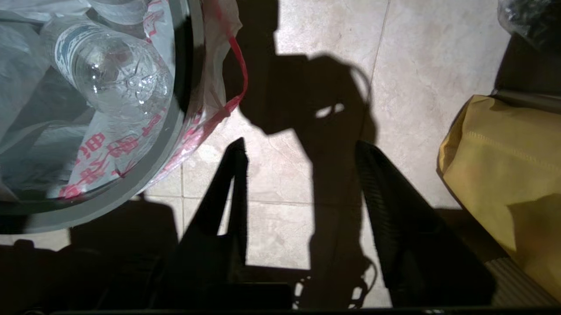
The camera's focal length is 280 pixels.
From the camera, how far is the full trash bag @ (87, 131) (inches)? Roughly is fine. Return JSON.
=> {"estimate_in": 10}
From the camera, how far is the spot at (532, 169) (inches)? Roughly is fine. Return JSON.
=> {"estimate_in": 15}
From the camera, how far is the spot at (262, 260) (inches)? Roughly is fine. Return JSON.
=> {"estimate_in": 23}
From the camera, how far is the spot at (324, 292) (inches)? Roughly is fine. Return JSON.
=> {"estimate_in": 25}
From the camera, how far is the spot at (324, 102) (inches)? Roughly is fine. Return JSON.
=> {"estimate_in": 18}
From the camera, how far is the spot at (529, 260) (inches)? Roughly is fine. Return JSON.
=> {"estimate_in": 17}
